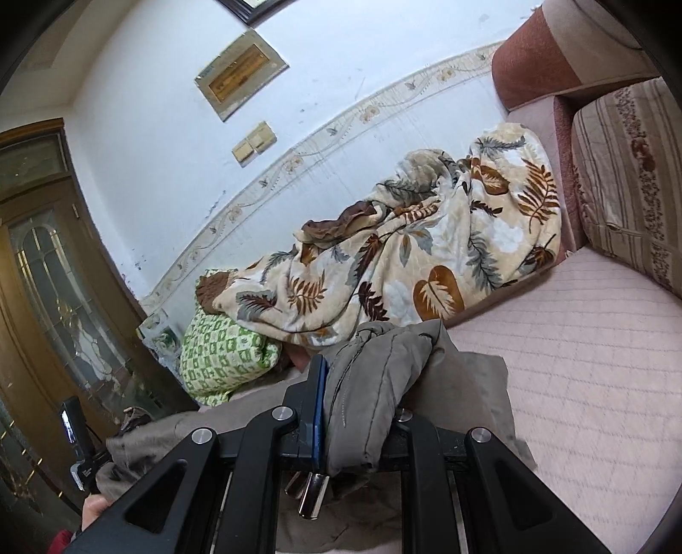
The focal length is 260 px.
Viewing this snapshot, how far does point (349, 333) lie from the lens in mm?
604

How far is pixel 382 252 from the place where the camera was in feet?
1.93

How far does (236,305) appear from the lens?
698mm

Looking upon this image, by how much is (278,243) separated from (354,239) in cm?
37.8

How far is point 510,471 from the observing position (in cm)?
4.7

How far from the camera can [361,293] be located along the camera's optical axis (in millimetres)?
598

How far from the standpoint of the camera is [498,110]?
1.850 ft

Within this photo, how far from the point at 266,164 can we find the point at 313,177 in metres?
0.18

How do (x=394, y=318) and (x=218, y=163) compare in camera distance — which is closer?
(x=394, y=318)

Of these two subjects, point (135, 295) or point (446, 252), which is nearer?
point (446, 252)

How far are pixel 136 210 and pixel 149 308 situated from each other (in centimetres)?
53.7

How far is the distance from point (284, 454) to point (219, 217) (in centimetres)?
103.4

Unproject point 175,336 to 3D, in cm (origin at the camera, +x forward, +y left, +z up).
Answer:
(109.1, 78.7, -21.0)

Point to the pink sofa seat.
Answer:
[597, 362]

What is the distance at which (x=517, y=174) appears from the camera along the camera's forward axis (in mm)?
435

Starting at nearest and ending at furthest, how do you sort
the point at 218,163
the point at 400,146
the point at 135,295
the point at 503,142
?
the point at 503,142 < the point at 400,146 < the point at 218,163 < the point at 135,295

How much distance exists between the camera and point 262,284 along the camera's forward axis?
77.6 centimetres

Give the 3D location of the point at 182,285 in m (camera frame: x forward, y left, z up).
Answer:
(1.119, 0.752, 0.039)
